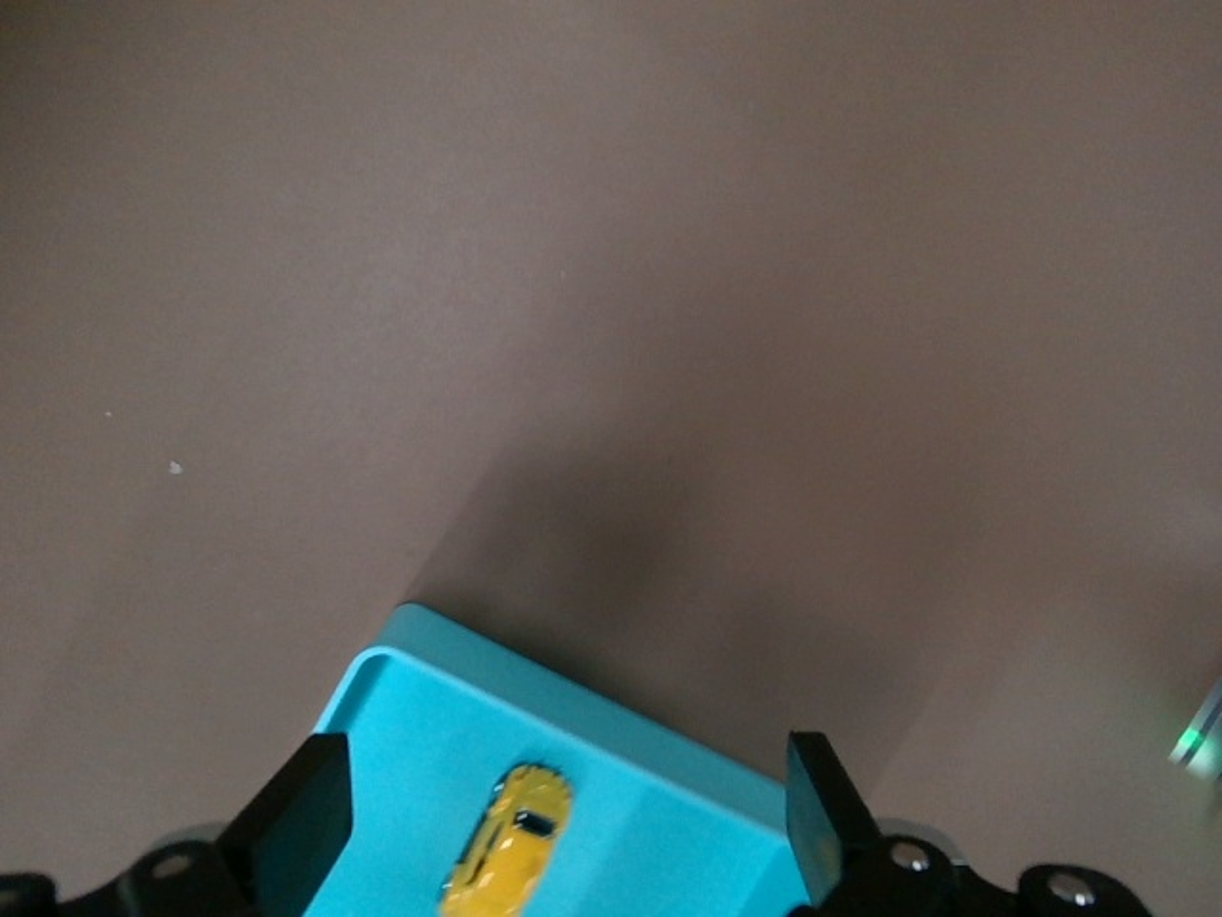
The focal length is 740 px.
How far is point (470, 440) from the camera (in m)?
0.424
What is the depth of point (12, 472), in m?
0.385
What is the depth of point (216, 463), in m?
0.402
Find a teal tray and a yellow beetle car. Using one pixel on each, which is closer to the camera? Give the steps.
Teal tray: at (676, 830), depth ≈ 47.8 cm
Yellow beetle car: at (506, 854), depth ≈ 42.7 cm
Comparison: 42.7 < 47.8
Closer to the camera: yellow beetle car
